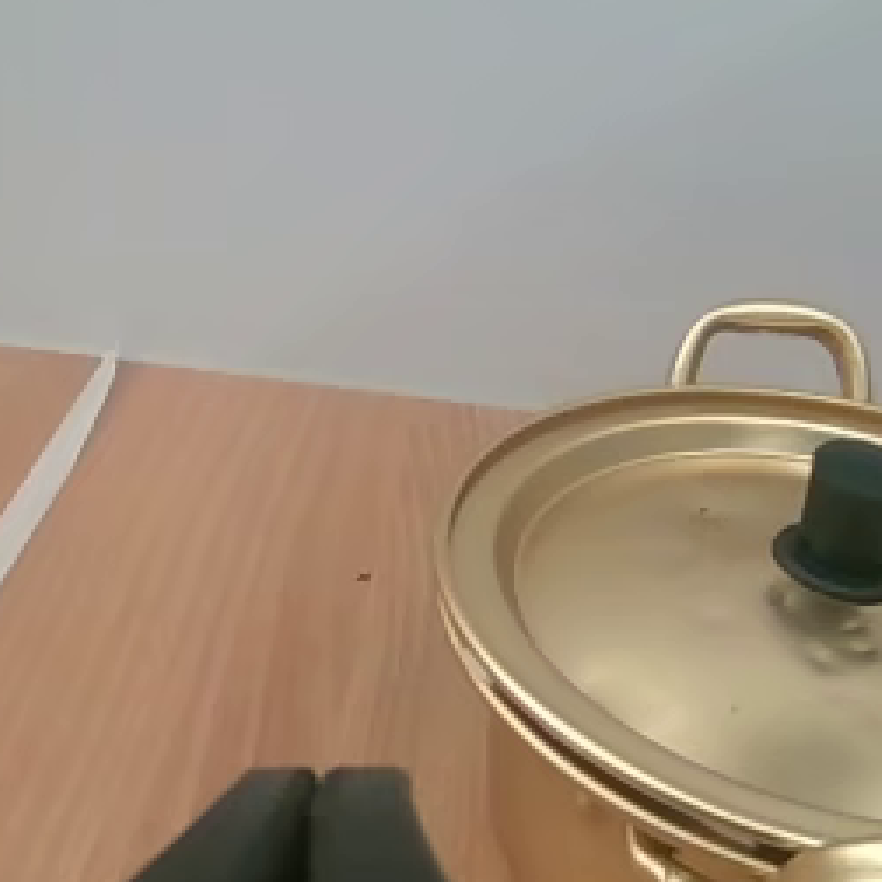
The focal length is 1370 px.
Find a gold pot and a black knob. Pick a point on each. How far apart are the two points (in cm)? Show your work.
Gold pot: pixel (866, 708), depth ≈ 25.4 cm
Black knob: pixel (866, 491), depth ≈ 27.1 cm
Difference in the image plane ≈ 4.1 cm
Depth difference = 27.1 - 25.4 = 1.7 cm
Distance = √(difference in the image plane² + depth difference²) = √(4.1² + 1.7²) = 4.4 cm
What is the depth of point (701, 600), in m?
0.277
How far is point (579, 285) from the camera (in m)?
0.477
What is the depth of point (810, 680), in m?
0.258
